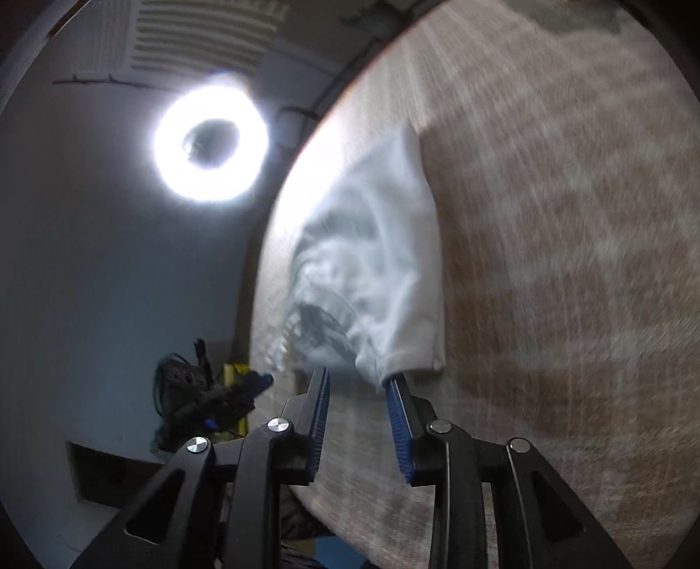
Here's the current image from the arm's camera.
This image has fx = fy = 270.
> Can you measure pixel (481, 452) to pixel (367, 362)? (Unit: mm)
68
> What's the distance to pixel (350, 90) from the camera position? (Unit: mm)
338
> Pixel (516, 406) is less than 200 mm from camera, true? (Y/N)
Y
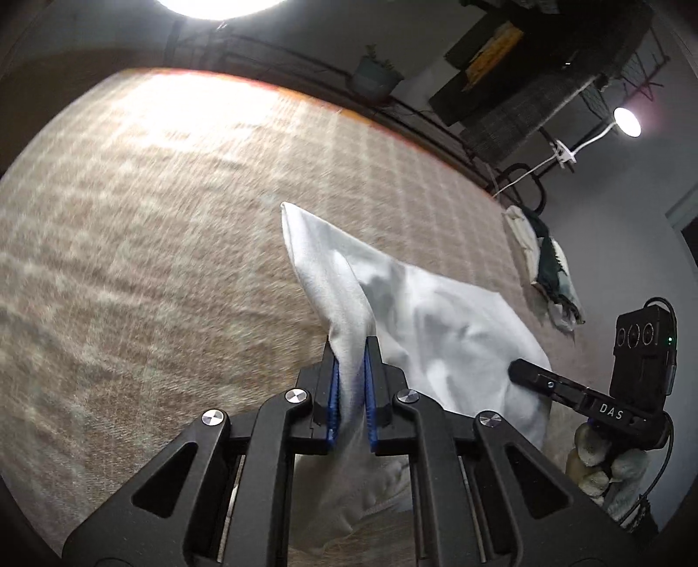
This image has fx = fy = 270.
> Can you measure pixel (282, 288) to pixel (500, 387)? (Unit: mm)
187
> What's the distance to pixel (221, 349) from the camera position? (Unit: mm)
148
> Pixel (162, 354) is less than 100 mm from camera, true? (Y/N)
N
